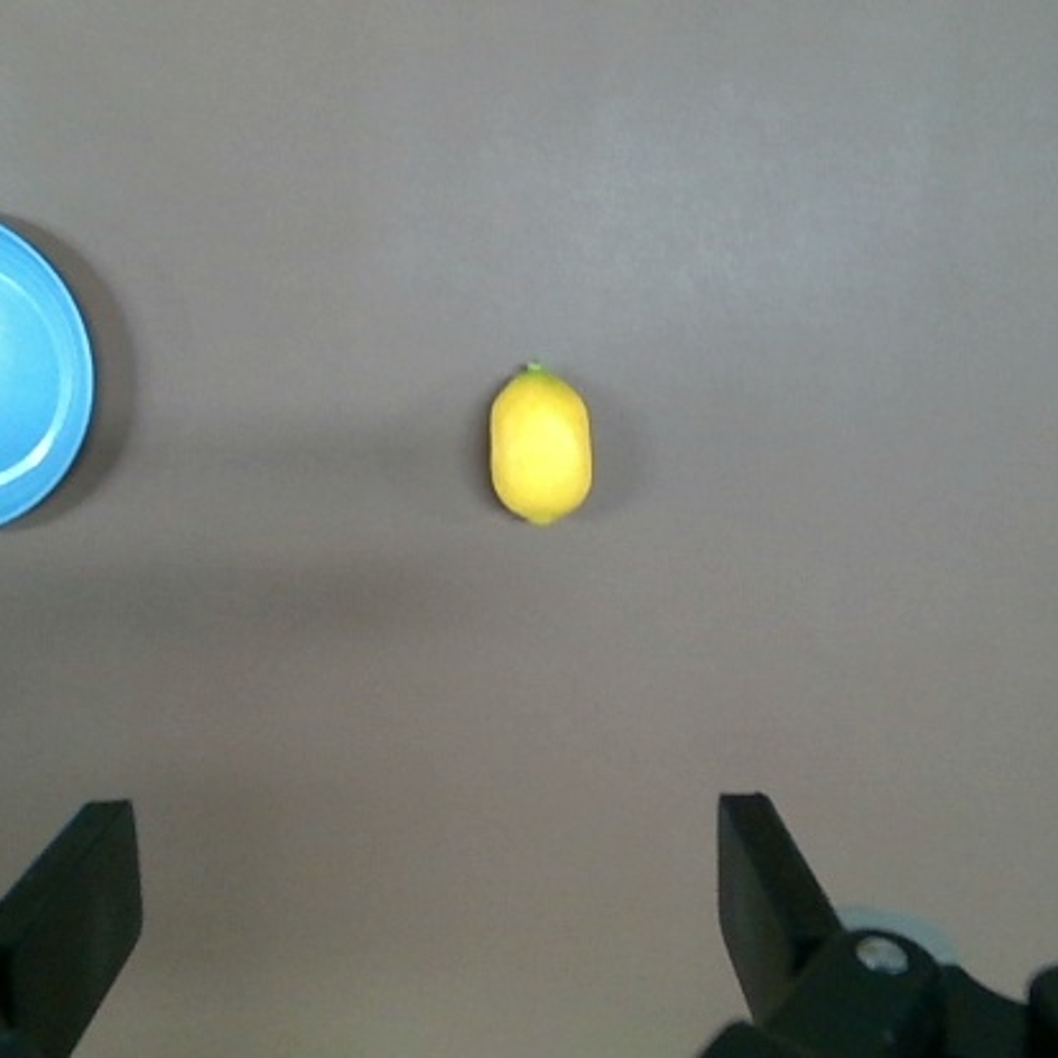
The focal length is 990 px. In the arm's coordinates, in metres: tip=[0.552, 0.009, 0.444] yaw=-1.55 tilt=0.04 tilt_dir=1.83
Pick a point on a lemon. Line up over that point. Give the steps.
Lemon: at (536, 414)
Going straight down, the gripper lands at: (496, 469)
Offset right in the picture ≈ 0.023 m
Offset up in the picture ≈ 0.031 m
Picture right, in the arm's axes = (cos(yaw), sin(yaw)) = (cos(-1.55), sin(-1.55)) = (0.021, -1.000)
Picture up, in the arm's axes = (-sin(yaw), cos(yaw)) = (1.000, 0.021)
Move = offset right × picture right + offset up × picture up = 0.023 × (0.021, -1.000) + 0.031 × (1.000, 0.021) = (0.031, -0.022) m
Target = tip + move = (0.552, 0.009) + (0.031, -0.022) = (0.583, -0.013) m
Distance to move = √(0.031² + (-0.022)²) = 0.038 m
Lined up before moving (within 0.02 m)? 0.038 ≥ 0.02, so no
